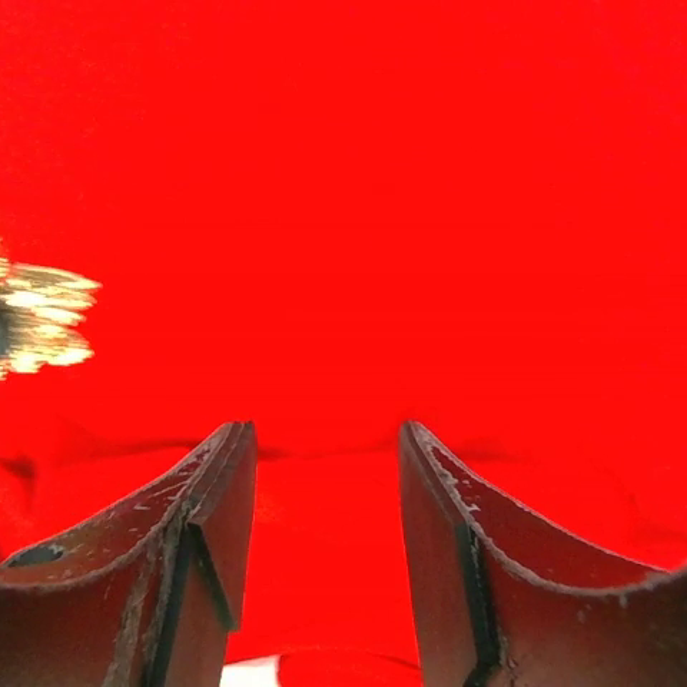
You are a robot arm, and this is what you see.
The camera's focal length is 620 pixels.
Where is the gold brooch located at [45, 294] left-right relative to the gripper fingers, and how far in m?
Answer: 0.064 metres to the left
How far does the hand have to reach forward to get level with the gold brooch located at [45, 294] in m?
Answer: Roughly 0.022 metres
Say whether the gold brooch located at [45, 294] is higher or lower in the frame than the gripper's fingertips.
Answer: Higher
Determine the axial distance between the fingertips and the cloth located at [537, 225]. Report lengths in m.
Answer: Roughly 0.108 metres
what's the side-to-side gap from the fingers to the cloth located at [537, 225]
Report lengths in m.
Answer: 0.081 metres to the right
